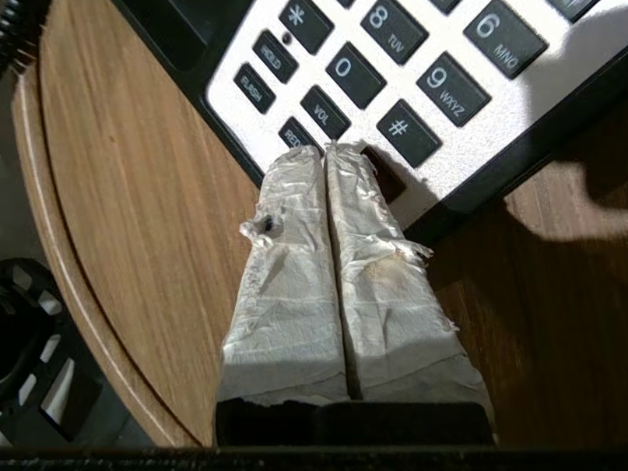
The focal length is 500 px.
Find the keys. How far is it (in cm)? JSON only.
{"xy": [401, 28], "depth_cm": 11.5}
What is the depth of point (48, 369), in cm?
48.6
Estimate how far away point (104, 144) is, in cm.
25.7
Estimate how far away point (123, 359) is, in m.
0.28
